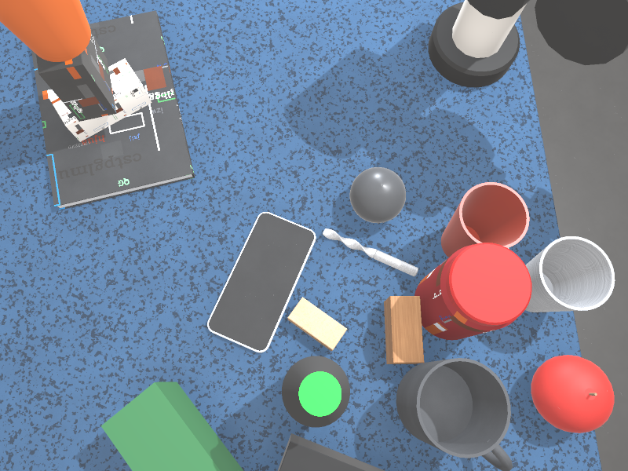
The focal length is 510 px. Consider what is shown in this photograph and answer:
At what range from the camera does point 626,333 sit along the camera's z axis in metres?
1.31

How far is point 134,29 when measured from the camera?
2.248 feet

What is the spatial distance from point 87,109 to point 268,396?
0.39 meters

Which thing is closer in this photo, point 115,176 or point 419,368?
point 419,368

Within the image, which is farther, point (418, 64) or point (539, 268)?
point (418, 64)

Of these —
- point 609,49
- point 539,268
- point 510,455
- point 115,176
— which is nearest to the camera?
point 609,49

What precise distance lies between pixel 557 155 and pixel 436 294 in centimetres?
112.9

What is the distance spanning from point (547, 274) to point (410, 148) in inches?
9.01

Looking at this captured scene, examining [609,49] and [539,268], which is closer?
[609,49]

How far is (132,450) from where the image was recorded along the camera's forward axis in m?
0.47

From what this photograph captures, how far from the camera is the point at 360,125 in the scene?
671 mm

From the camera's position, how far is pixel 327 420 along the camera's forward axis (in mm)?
426

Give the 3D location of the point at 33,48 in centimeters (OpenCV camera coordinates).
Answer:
(-26.8, -17.9, 48.6)

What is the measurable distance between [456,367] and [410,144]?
0.938ft

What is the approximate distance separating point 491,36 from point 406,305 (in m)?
0.35

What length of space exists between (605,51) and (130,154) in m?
0.52

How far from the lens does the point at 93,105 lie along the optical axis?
1.890 feet

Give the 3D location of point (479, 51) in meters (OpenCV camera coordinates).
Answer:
(0.211, -0.235, 0.651)

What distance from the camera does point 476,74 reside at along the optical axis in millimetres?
660

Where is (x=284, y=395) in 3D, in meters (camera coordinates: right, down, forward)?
(-0.025, 0.137, 0.437)

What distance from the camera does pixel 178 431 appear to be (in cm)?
47.6

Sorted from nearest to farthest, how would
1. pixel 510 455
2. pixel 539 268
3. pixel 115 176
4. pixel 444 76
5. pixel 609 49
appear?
pixel 609 49, pixel 539 268, pixel 510 455, pixel 115 176, pixel 444 76

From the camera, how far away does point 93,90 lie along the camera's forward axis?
55.1 cm
